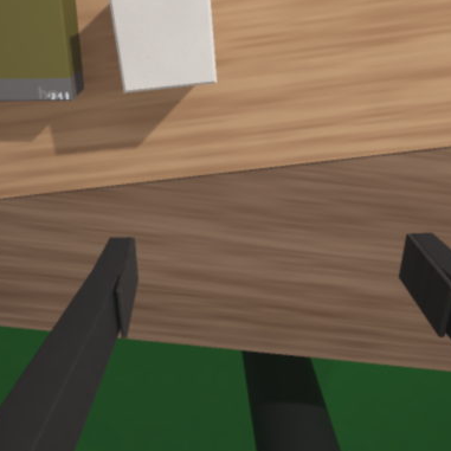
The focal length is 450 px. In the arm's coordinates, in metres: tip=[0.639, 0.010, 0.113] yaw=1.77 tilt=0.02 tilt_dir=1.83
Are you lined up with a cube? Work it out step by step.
Cube: pixel (163, 37)
Spot straight below the gripper: (234, 144)
Error right in the picture ≈ -0.036 m
Error up in the picture ≈ 0.068 m
Picture right, in the arm's axes = (cos(yaw), sin(yaw)) = (cos(1.77), sin(1.77)) = (-0.198, 0.980)
Picture up, in the arm's axes = (-sin(yaw), cos(yaw)) = (-0.980, -0.198)
Move = error right · picture right + error up · picture up = -0.036 · (-0.198, 0.980) + 0.068 · (-0.980, -0.198) = (-0.060, -0.049) m
Goal = tip + move = (0.639, 0.010) + (-0.060, -0.049) = (0.579, -0.039) m
Distance to move = √((-0.060)² + (-0.049)²) = 0.077 m
Lined up (within 0.02 m)? 0.077 ≥ 0.02, so no
